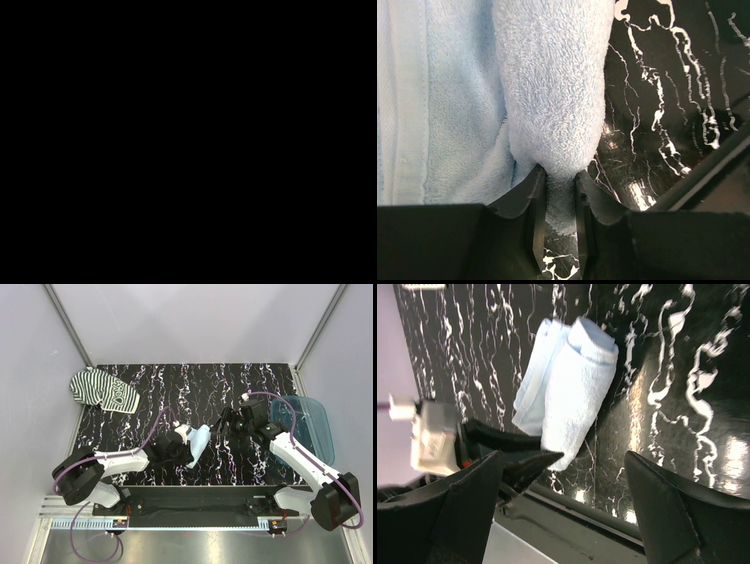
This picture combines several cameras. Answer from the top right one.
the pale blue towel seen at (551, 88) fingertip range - 0.06 m
